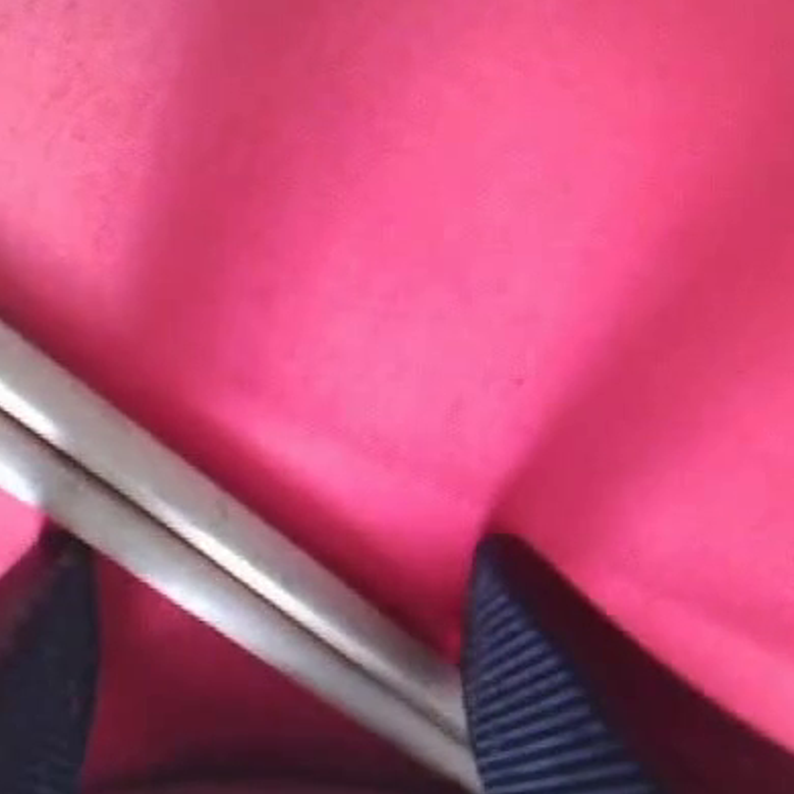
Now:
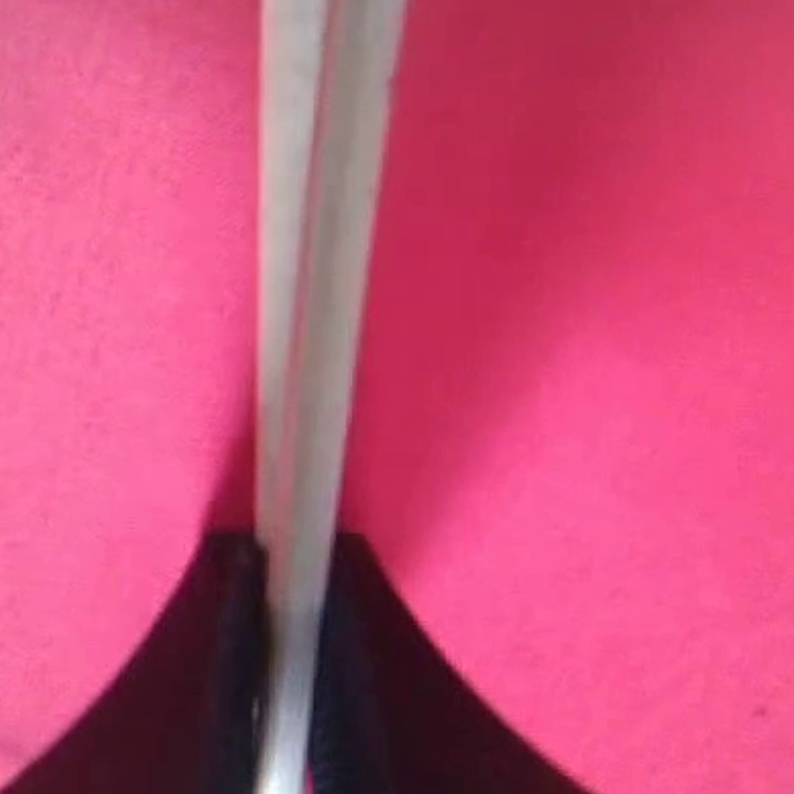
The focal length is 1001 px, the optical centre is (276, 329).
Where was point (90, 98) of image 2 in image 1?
out of view
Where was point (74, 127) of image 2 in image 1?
out of view
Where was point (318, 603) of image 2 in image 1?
on the gripper
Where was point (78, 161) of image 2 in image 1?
out of view
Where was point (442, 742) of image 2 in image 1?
on the gripper
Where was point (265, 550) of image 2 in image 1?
on the gripper
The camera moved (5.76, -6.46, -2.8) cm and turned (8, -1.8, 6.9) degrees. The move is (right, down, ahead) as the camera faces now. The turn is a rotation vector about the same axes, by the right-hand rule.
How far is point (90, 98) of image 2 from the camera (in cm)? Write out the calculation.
In image 1: out of view, so can't triangulate
Depth by eye ≈ 10.0 cm
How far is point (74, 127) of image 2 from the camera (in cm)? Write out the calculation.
In image 1: out of view, so can't triangulate
Depth by eye ≈ 10.0 cm
